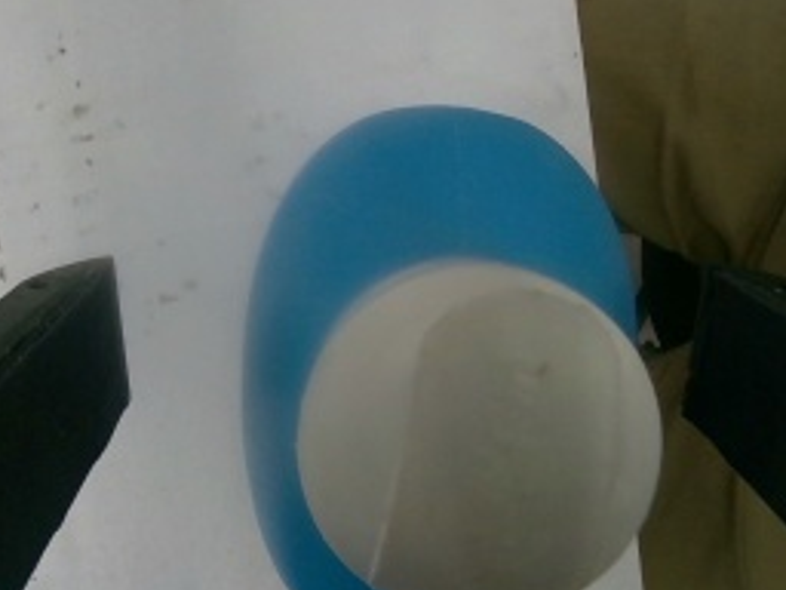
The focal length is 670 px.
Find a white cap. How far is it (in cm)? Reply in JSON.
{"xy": [480, 428], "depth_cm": 5.1}
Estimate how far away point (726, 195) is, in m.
0.359
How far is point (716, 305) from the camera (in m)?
0.087
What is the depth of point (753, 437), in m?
0.081
